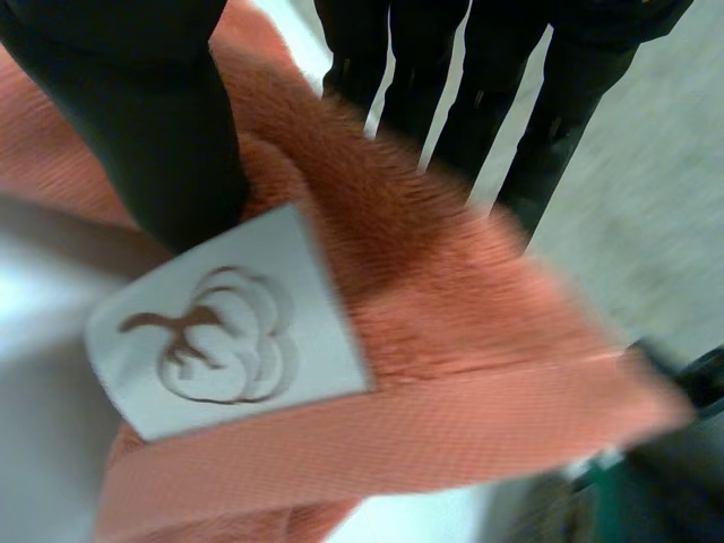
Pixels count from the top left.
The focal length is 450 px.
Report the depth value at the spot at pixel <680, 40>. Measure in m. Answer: 0.460 m.
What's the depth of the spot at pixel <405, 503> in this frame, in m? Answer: 0.259 m.
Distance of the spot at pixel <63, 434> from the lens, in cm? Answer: 15.5 cm.
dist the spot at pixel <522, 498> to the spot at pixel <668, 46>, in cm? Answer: 47.3 cm.
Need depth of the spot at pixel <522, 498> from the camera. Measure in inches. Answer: 12.9 in.
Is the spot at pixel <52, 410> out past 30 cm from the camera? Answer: No.
